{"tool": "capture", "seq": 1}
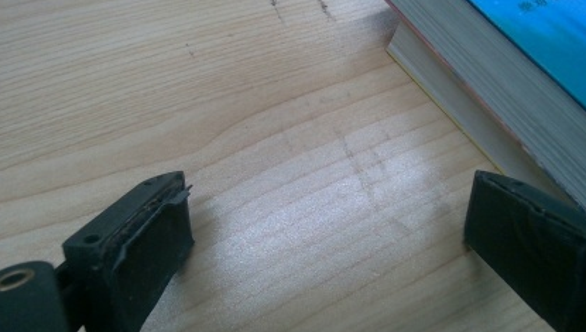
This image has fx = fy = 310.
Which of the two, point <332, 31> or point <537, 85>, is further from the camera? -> Point <332, 31>
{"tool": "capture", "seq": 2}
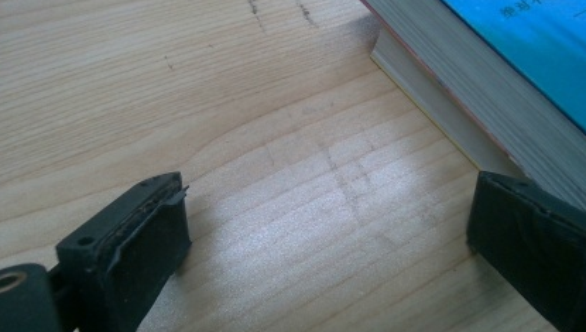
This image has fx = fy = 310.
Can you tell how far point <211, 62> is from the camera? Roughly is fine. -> 5 inches
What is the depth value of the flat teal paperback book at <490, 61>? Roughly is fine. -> 3 inches
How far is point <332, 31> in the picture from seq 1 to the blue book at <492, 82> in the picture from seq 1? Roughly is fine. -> 3 inches
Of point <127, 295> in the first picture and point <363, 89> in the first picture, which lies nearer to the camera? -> Point <127, 295> in the first picture
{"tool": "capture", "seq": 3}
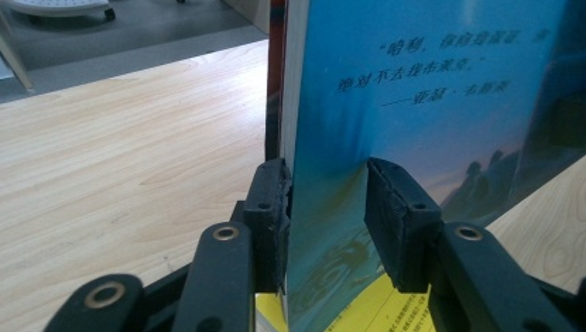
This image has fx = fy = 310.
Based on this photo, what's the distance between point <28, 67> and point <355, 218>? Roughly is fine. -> 67 inches
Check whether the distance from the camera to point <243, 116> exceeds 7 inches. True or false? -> True
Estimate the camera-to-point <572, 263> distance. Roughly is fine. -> 11 inches
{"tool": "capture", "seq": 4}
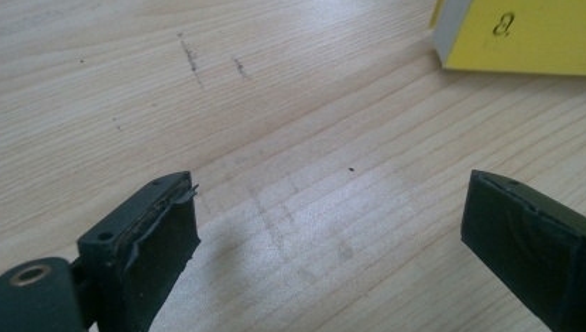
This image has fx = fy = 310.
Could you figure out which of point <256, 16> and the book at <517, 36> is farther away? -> Point <256, 16>
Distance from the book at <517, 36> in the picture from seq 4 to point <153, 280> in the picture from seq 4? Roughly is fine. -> 7 inches
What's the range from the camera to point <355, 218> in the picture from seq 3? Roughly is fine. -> 5 inches
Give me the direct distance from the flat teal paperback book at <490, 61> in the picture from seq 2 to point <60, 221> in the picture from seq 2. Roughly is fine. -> 6 inches
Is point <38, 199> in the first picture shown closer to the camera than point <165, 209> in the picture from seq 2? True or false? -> False
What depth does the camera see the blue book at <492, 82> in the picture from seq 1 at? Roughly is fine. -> 4 inches
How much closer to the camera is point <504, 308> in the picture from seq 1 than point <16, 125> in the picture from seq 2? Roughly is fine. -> 1 inch
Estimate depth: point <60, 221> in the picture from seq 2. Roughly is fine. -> 4 inches
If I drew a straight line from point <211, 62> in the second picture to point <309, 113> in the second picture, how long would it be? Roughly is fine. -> 2 inches
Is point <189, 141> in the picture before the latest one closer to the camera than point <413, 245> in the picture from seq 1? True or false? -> False
